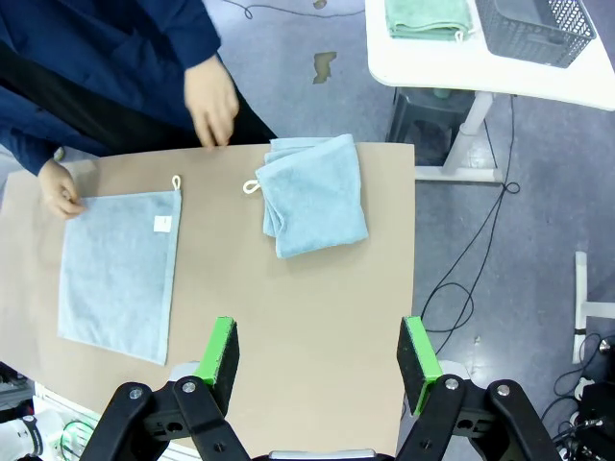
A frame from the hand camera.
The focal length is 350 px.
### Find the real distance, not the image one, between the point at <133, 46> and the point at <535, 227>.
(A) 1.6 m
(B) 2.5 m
(A) 1.6 m

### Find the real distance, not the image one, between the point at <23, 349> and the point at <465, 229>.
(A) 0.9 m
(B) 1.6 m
(B) 1.6 m

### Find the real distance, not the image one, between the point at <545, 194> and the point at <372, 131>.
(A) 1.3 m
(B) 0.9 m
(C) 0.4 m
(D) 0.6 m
(B) 0.9 m

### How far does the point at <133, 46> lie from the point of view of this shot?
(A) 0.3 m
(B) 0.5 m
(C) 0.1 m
(B) 0.5 m

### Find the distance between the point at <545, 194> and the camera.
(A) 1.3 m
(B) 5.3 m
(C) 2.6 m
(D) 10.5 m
(A) 1.3 m

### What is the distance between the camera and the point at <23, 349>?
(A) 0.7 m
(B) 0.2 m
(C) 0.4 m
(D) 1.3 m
(A) 0.7 m

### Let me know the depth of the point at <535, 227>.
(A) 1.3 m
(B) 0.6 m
(A) 1.3 m

